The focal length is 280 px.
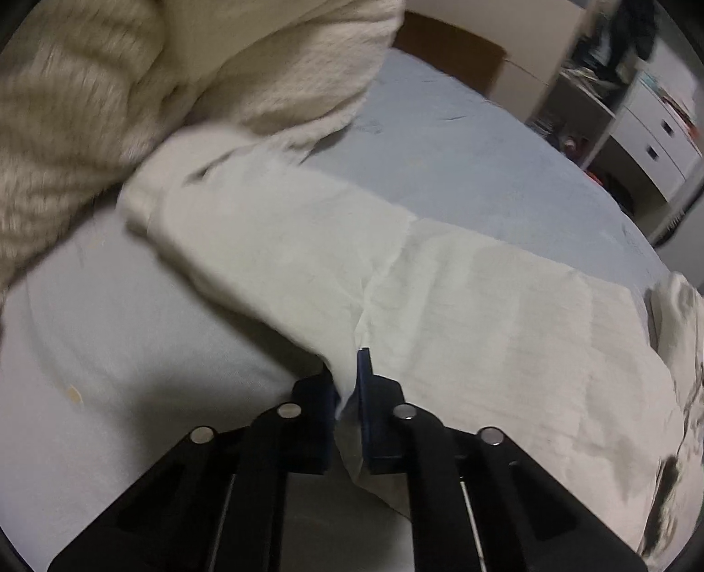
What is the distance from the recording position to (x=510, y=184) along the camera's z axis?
0.336 m

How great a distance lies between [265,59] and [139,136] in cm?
11.2

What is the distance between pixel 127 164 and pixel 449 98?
2.154ft

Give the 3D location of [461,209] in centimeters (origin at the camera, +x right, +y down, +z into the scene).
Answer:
(11.2, -7.9, 26.7)

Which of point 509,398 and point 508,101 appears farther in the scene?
point 508,101

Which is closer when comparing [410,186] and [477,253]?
[477,253]

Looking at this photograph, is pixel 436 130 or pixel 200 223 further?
pixel 436 130

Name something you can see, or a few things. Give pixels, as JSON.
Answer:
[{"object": "cream fleece blanket", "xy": [74, 103]}]

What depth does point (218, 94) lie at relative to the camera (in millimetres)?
170

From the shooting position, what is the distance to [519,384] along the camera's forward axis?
0.398 feet

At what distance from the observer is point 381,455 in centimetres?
6.3

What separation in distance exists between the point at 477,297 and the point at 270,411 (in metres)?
0.127

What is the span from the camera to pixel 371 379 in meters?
0.096

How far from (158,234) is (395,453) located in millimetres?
160

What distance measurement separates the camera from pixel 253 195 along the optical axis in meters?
0.157

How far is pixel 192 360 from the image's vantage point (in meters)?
0.123

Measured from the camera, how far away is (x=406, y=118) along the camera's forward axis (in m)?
0.389

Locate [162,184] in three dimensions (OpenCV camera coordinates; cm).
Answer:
(-12.2, -6.7, 14.5)
